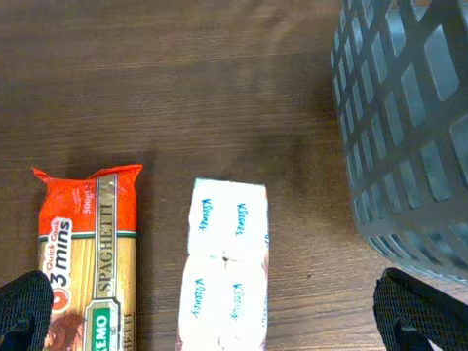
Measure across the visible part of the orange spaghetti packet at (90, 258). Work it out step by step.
Physical size ≈ 7.6 cm
Opposite edges: (40, 261), (134, 257)
Size in pixels = √((134 - 40)² + (261 - 257)²) = 94 px
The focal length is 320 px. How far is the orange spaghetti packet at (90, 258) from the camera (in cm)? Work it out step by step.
Distance = focal length × physical size / size in pixels = 320 × 7.6 / 94 = 25.9 cm
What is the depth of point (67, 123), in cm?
33.1
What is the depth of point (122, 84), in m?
0.34
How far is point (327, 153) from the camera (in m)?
0.30
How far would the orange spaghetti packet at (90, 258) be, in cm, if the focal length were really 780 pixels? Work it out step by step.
Distance = focal length × physical size / size in pixels = 780 × 7.6 / 94 = 63.1 cm
